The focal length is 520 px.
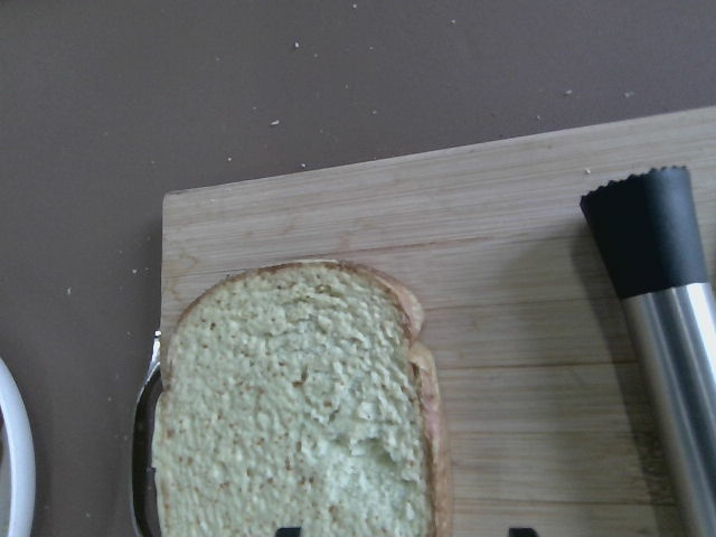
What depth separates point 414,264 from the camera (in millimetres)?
204

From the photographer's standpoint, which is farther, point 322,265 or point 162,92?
point 162,92

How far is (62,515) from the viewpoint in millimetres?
250

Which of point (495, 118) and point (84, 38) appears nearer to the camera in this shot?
point (495, 118)

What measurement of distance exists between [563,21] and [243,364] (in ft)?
0.63

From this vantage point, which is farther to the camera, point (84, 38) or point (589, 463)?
point (84, 38)

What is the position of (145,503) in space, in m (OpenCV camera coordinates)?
(-0.097, 0.108, 0.236)

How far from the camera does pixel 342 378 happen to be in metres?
0.18

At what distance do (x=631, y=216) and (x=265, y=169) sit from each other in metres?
0.16

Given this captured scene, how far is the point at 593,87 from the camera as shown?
0.688 feet

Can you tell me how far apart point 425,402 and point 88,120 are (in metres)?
0.24

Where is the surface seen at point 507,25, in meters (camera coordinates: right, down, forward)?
(0.064, -0.105, 0.225)

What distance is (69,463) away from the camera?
0.832 ft

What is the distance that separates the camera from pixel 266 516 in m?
0.19

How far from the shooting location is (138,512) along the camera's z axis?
9.26 inches

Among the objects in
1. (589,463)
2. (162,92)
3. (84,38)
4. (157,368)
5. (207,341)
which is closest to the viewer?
(589,463)

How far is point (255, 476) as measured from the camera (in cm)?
19.0

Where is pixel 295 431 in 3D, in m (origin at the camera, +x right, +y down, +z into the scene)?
(-0.023, 0.060, 0.188)

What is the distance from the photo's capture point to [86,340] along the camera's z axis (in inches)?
10.37

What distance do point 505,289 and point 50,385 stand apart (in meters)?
0.23

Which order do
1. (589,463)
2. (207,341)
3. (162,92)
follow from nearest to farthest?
(589,463) < (207,341) < (162,92)

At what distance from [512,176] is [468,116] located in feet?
0.13

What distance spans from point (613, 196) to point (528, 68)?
0.282ft
